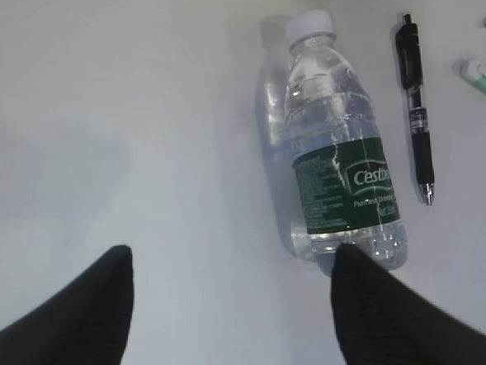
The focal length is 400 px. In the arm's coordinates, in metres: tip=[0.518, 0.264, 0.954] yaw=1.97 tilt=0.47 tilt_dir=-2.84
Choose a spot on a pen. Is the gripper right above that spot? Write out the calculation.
Pen: pixel (408, 49)
Spot straight below the gripper: (216, 235)
Error right in the image ≈ 0.145 m
Error up in the image ≈ 0.142 m
Image right, in the arm's axes = (cos(yaw), sin(yaw)) = (cos(1.97), sin(1.97)) = (-0.389, 0.921)
Image up, in the arm's axes = (-sin(yaw), cos(yaw)) = (-0.921, -0.389)
Move = error right · image right + error up · image up = 0.145 · (-0.389, 0.921) + 0.142 · (-0.921, -0.389) = (-0.187, 0.078) m
Target = tip + move = (0.518, 0.264) + (-0.187, 0.078) = (0.331, 0.342) m
Distance to move = √((-0.187)² + 0.078²) = 0.203 m
Lined up (within 0.02 m)? 0.203 ≥ 0.02, so no
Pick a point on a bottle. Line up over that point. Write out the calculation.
Bottle: pixel (350, 206)
Spot straight below the gripper: (216, 235)
Error right in the image ≈ 0.080 m
Error up in the image ≈ 0.020 m
Image right, in the arm's axes = (cos(yaw), sin(yaw)) = (cos(1.97), sin(1.97)) = (-0.389, 0.921)
Image up, in the arm's axes = (-sin(yaw), cos(yaw)) = (-0.921, -0.389)
Move = error right · image right + error up · image up = 0.080 · (-0.389, 0.921) + 0.020 · (-0.921, -0.389) = (-0.050, 0.066) m
Target = tip + move = (0.518, 0.264) + (-0.050, 0.066) = (0.468, 0.330) m
Distance to move = √((-0.050)² + 0.066²) = 0.083 m
Lined up before moving (within 0.02 m)? 0.083 ≥ 0.02, so no
